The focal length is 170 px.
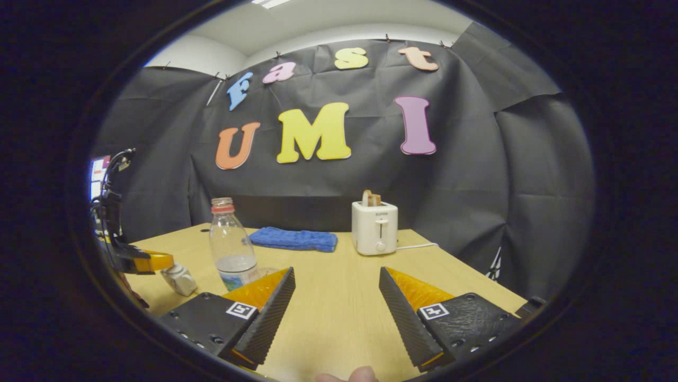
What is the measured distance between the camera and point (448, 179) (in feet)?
2.043

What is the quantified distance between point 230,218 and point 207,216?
1.111m

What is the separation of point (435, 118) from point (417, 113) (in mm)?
91

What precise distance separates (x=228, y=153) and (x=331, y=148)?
695 millimetres

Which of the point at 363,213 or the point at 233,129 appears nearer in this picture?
the point at 363,213

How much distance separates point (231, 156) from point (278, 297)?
106.0 centimetres

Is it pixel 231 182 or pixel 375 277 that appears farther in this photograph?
pixel 231 182

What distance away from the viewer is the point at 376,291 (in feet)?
1.000

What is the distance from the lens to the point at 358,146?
71.4cm

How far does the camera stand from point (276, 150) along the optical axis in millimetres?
800

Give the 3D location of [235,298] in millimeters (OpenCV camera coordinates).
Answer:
(-68, 77, 76)

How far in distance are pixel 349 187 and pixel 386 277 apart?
2.019 feet

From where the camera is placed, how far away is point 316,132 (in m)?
0.753

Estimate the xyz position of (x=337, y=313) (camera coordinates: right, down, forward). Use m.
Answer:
(-0.005, 0.237, 0.234)

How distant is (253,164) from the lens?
827mm

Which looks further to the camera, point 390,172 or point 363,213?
point 390,172

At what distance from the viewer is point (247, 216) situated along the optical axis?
83.6 cm

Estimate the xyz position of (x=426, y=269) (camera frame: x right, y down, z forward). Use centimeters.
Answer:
(22.7, 22.0, 36.9)

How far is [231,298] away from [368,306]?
0.875 feet

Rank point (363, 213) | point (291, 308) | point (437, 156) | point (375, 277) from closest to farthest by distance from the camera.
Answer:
point (291, 308)
point (375, 277)
point (363, 213)
point (437, 156)

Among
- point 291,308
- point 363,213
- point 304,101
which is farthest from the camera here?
point 304,101

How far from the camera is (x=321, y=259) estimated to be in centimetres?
49.2

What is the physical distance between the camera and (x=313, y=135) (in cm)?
75.6
